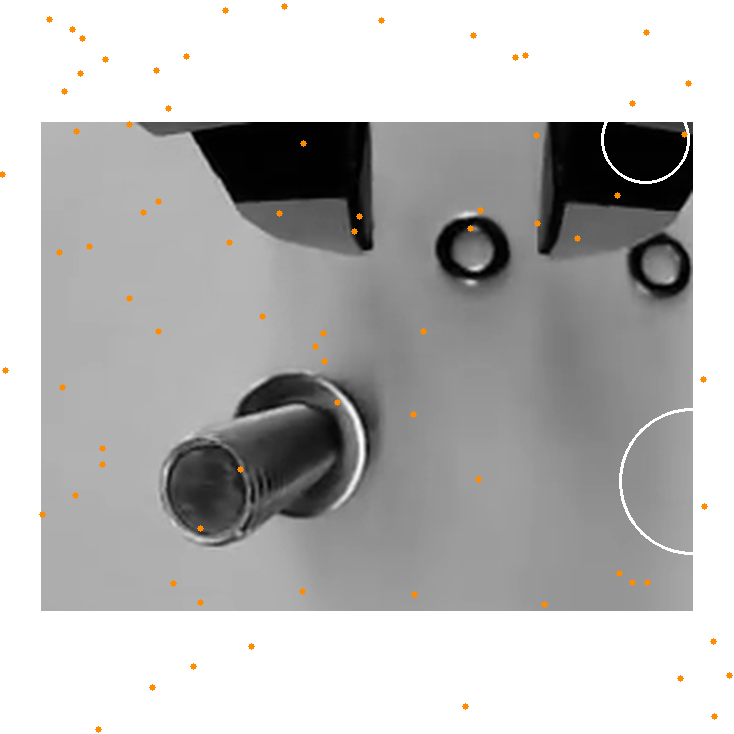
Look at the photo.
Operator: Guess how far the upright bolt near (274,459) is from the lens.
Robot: roughly 85 millimeters
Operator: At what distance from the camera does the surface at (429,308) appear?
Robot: roughly 134 millimeters
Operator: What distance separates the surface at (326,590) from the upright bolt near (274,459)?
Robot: roughly 74 millimeters
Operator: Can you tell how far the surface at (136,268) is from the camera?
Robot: roughly 149 millimeters
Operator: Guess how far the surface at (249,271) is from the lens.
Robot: roughly 142 millimeters
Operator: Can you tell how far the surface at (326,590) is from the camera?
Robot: roughly 140 millimeters
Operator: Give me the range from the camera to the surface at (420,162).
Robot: roughly 134 millimeters
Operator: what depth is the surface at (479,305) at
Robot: roughly 131 millimeters
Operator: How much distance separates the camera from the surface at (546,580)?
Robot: roughly 129 millimeters
